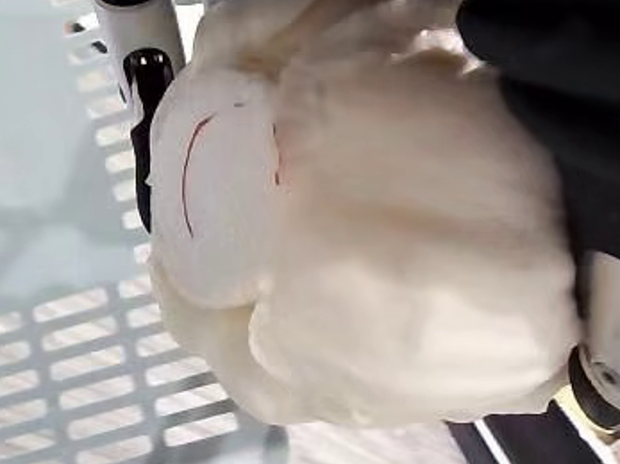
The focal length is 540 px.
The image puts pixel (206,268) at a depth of 3.8 inches.
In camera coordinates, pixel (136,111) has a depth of 5.5 inches.
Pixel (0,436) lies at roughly 10.1 inches from the camera.
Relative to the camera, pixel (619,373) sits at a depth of 3.4 inches.
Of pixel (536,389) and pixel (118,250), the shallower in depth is pixel (536,389).
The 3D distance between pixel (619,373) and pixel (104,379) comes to 9.1 inches.
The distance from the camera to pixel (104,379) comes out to 10.1 inches.
